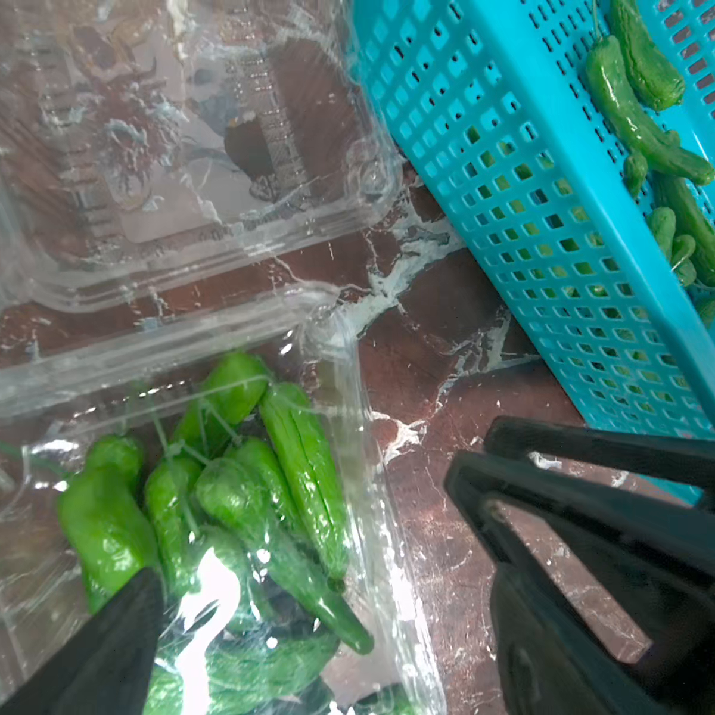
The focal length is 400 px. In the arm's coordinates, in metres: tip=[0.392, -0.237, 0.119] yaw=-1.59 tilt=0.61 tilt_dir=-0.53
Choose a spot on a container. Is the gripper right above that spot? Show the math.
Container: at (156, 142)
Going straight down, the gripper lands at: (274, 508)
Gap right in the picture ≈ -0.046 m
Gap up in the picture ≈ 0.145 m
Picture right, in the arm's axes = (cos(yaw), sin(yaw)) = (cos(-1.59), sin(-1.59)) = (-0.019, -1.000)
Picture up, in the arm's axes = (-sin(yaw), cos(yaw)) = (1.000, -0.019)
Move = gap right × picture right + gap up × picture up = -0.046 × (-0.019, -1.000) + 0.145 × (1.000, -0.019) = (0.146, 0.043) m
Target = tip + move = (0.392, -0.237) + (0.146, 0.043) = (0.538, -0.194) m
Length of the move = √(0.146² + 0.043²) = 0.152 m
Lined up (within 0.02 m)? 0.152 ≥ 0.02, so no
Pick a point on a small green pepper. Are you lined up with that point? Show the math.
Small green pepper: at (232, 391)
Going straight down, the gripper lands at: (274, 508)
Gap right in the picture ≈ -0.014 m
Gap up in the picture ≈ 0.041 m
Picture right, in the arm's axes = (cos(yaw), sin(yaw)) = (cos(-1.59), sin(-1.59)) = (-0.019, -1.000)
Picture up, in the arm's axes = (-sin(yaw), cos(yaw)) = (1.000, -0.019)
Move = gap right × picture right + gap up × picture up = -0.014 × (-0.019, -1.000) + 0.041 × (1.000, -0.019) = (0.041, 0.013) m
Target = tip + move = (0.392, -0.237) + (0.041, 0.013) = (0.433, -0.224) m
Length of the move = √(0.041² + 0.013²) = 0.043 m
Lined up (within 0.02 m)? 0.043 ≥ 0.02, so no
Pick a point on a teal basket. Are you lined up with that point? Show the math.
Teal basket: at (470, 72)
Going straight down, the gripper lands at: (274, 508)
Gap right in the picture ≈ 0.060 m
Gap up in the picture ≈ 0.144 m
Picture right, in the arm's axes = (cos(yaw), sin(yaw)) = (cos(-1.59), sin(-1.59)) = (-0.019, -1.000)
Picture up, in the arm's axes = (-sin(yaw), cos(yaw)) = (1.000, -0.019)
Move = gap right × picture right + gap up × picture up = 0.060 × (-0.019, -1.000) + 0.144 × (1.000, -0.019) = (0.143, -0.063) m
Target = tip + move = (0.392, -0.237) + (0.143, -0.063) = (0.535, -0.300) m
Length of the move = √(0.143² + (-0.063)²) = 0.156 m
Lined up (within 0.02 m)? 0.156 ≥ 0.02, so no
